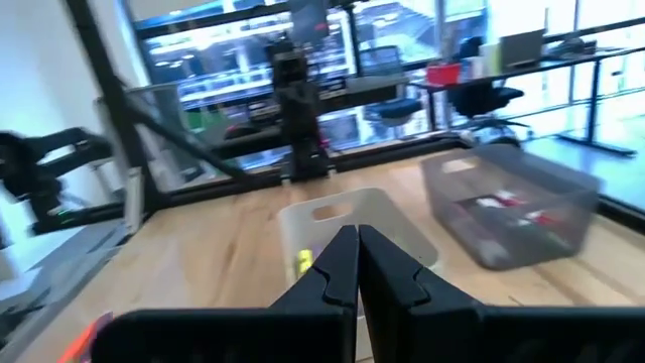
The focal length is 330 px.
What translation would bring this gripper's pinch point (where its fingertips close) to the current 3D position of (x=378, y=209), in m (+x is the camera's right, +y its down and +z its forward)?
(0.056, 0.016, 0.319)

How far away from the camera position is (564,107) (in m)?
3.50

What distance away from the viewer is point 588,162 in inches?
101.49

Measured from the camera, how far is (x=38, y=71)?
2.44 m

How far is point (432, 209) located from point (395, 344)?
45.7cm

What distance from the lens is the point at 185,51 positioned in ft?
10.31

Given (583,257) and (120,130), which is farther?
(120,130)

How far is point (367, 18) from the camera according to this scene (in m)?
3.14

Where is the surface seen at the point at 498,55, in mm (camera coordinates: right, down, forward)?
(1264, -940, 2402)

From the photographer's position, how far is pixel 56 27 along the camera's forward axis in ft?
8.54

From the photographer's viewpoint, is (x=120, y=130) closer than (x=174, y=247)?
No

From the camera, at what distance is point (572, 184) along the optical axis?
0.38 meters

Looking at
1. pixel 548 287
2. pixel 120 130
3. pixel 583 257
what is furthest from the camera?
pixel 120 130

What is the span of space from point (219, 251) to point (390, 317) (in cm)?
49.5

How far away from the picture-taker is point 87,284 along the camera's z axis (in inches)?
19.51

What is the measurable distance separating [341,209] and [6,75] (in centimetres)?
286.5

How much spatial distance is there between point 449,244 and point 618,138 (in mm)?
3449

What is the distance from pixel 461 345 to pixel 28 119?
3.15 m

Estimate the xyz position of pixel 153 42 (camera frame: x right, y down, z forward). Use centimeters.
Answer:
(-165.1, -133.0, 307.6)

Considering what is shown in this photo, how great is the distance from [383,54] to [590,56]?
5.166ft

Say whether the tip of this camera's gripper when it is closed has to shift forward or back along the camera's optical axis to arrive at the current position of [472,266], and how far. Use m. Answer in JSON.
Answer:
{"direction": "forward", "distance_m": 0.266}

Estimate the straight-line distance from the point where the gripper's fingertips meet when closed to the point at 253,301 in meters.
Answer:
0.32

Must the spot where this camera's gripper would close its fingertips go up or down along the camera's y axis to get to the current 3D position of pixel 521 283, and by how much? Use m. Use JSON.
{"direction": "down", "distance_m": 0.086}

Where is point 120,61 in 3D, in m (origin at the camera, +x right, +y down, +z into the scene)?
(-1.849, -1.089, 2.890)

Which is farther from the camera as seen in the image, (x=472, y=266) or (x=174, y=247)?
(x=174, y=247)

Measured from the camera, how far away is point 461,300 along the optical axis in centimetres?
5.8

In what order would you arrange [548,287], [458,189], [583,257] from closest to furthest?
[548,287], [583,257], [458,189]
